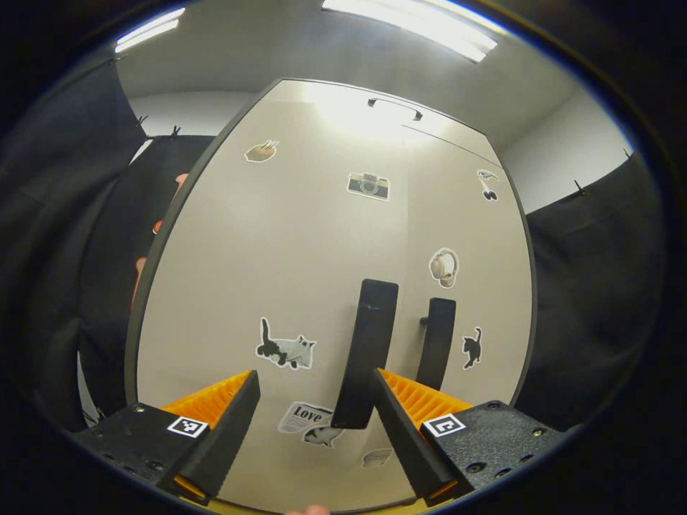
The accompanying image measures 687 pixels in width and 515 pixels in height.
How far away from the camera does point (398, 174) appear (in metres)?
0.285

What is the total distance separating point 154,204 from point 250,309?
0.842 metres

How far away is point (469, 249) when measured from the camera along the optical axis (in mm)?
267

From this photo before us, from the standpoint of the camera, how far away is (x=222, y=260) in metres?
0.198

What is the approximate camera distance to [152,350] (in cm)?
14.6

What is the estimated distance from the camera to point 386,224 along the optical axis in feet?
0.825

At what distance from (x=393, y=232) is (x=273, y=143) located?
0.208 meters

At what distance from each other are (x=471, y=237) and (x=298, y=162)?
0.252m

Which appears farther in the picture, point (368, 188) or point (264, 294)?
point (368, 188)

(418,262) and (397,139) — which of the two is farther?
(397,139)

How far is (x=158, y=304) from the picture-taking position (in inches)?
6.49

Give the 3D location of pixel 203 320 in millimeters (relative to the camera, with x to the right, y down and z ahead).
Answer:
(-127, 66, 174)

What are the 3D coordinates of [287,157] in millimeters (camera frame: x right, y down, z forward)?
(-68, -147, 261)

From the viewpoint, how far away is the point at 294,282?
8.16 inches

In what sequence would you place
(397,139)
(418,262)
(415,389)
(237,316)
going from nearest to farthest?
(415,389) → (237,316) → (418,262) → (397,139)

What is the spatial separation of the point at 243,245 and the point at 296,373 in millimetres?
147

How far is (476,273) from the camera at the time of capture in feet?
0.841

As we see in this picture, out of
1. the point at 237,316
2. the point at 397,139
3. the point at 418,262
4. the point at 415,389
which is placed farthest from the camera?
the point at 397,139

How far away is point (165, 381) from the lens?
0.139 meters

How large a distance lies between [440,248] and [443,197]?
0.298ft

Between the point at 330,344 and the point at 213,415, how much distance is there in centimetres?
13.4

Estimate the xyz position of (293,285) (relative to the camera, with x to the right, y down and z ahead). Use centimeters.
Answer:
(-4.6, 3.0, 20.6)

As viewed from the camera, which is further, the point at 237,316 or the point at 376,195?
the point at 376,195
